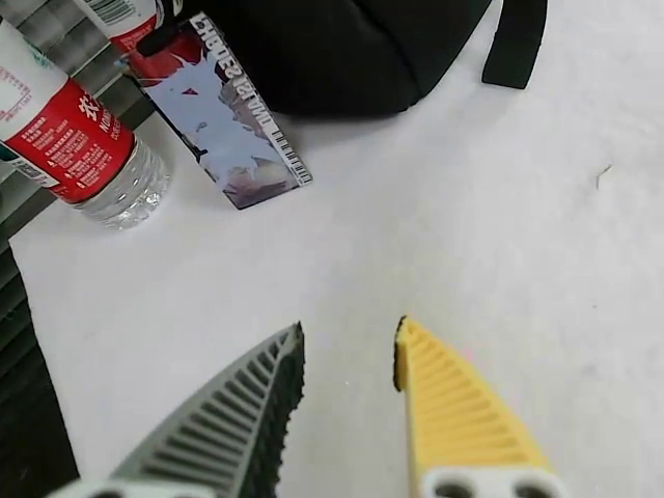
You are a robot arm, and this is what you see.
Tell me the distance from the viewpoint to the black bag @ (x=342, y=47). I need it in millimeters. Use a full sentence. From the lens, the black bag @ (x=342, y=47) is about 244 mm away.
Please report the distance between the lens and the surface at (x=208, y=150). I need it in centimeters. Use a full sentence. Seen from the camera, the surface at (x=208, y=150) lies at a depth of 26.4 cm.
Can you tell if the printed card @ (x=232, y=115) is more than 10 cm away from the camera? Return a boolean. True
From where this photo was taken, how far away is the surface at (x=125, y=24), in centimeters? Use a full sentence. Looking through the camera, the surface at (x=125, y=24) is about 23.4 cm away.
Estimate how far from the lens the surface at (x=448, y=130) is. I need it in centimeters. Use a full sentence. The distance between the lens and the surface at (x=448, y=130) is 24.9 cm.
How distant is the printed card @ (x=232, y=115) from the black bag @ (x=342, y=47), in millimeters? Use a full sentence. The straight-line distance between the black bag @ (x=342, y=47) and the printed card @ (x=232, y=115) is 68 mm.
